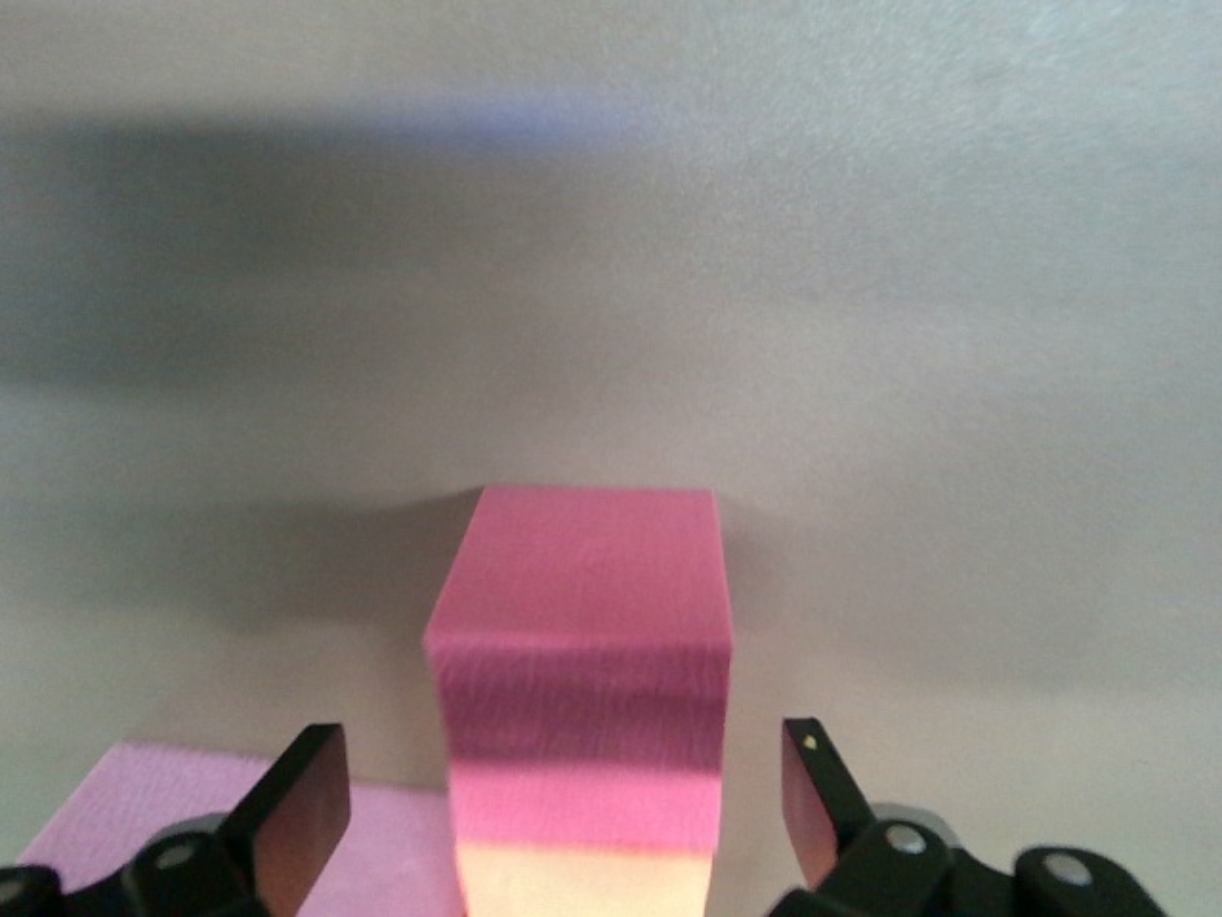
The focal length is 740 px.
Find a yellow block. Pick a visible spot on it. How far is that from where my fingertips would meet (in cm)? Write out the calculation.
Where the fingertips would meet: pixel (566, 730), depth ≈ 16.4 cm
Yellow block: pixel (510, 879), depth ≈ 16.9 cm
Forward = object depth − fingertip depth = 16.9 − 16.4 = 0.5 cm
Right of the fingertips ≈ -1.3 cm
Down from the fingertips ≈ 3.6 cm
Total distance = √(forward² + right² + down²) = √(0.5² + (-1.3)² + 3.6²) = 3.9 cm
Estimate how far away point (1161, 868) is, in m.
0.24
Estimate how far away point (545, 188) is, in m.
0.16
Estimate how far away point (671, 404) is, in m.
0.18
